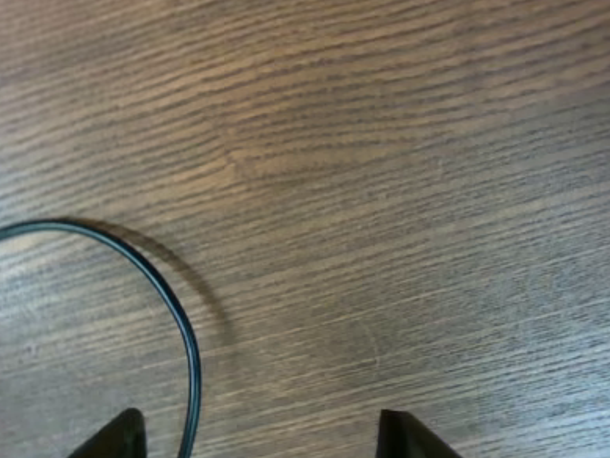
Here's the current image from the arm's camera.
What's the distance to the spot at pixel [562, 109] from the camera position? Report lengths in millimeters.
153 millimeters
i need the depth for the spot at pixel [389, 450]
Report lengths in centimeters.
9.2 centimeters
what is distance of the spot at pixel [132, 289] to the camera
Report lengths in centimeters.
14.7 centimeters
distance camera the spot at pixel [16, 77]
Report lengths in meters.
0.138 meters
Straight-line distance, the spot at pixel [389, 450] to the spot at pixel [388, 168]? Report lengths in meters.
0.082 meters
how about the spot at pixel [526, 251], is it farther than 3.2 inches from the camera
Yep
